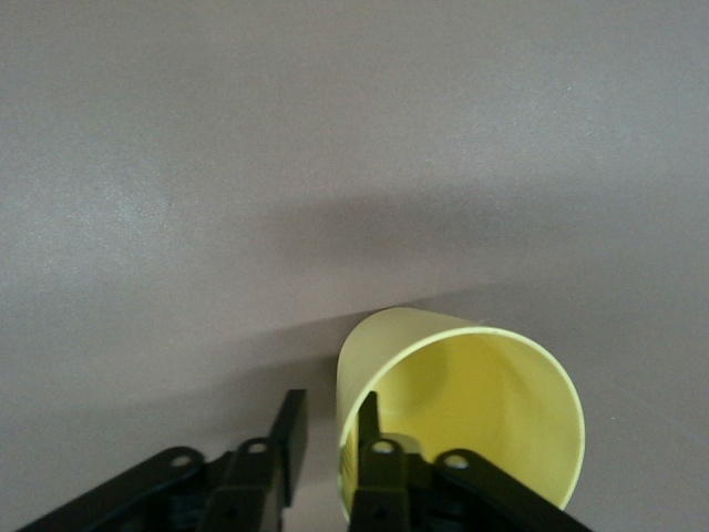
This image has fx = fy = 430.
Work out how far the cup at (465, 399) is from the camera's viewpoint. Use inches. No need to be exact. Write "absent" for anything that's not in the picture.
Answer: ~7 in
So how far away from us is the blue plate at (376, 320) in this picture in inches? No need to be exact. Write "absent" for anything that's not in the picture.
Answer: absent
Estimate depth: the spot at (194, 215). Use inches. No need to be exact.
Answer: ~7 in
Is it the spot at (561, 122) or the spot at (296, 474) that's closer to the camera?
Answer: the spot at (296, 474)
